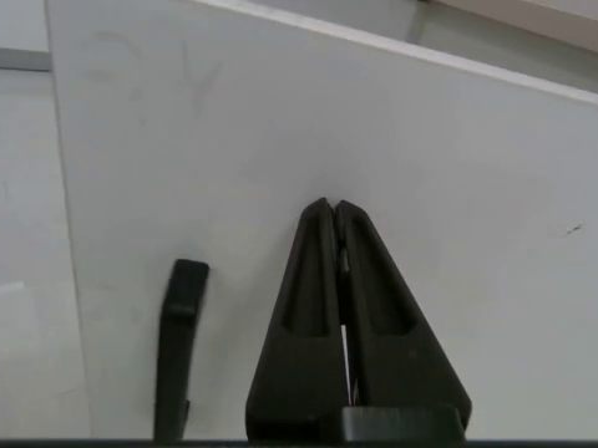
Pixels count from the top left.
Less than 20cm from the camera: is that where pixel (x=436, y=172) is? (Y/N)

Y

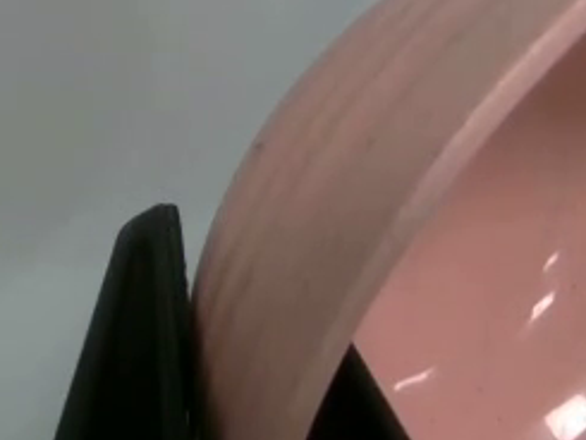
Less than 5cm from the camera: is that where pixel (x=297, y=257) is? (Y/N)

N

